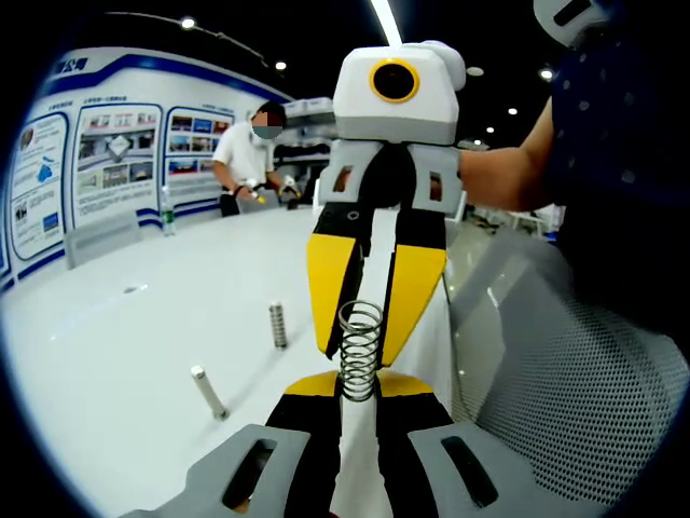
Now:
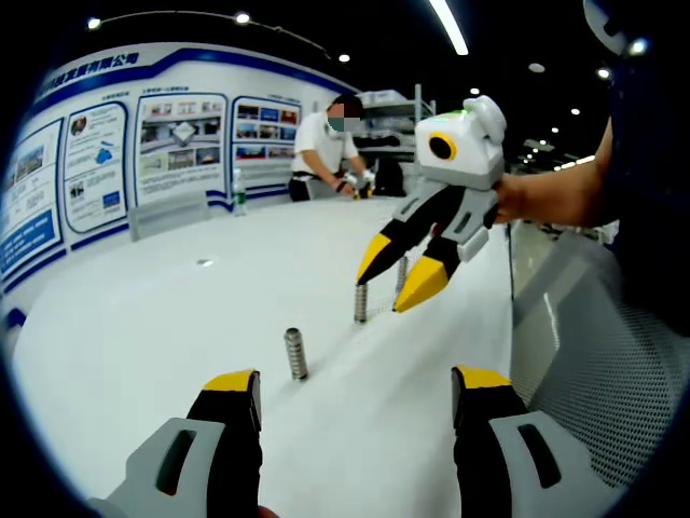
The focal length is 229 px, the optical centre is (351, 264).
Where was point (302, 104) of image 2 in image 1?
[235, 114]
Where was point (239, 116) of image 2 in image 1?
[173, 127]
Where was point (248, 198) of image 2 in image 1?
[178, 215]
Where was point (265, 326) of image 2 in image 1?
[187, 359]
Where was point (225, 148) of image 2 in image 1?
[158, 162]
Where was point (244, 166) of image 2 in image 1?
[176, 181]
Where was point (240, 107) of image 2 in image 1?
[175, 118]
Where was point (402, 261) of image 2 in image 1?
moved
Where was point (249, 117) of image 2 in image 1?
[182, 128]
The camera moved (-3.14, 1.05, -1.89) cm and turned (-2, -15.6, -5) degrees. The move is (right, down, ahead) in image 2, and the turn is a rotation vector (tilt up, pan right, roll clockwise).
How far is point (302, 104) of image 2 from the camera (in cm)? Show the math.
Match in image 1: (235, 114)
Lens distortion: too large to triangulate
Depth by eye: about 234.9 cm
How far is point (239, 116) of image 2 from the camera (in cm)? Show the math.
Match in image 1: (173, 127)
Lens distortion: too large to triangulate
Depth by eye: about 180.0 cm
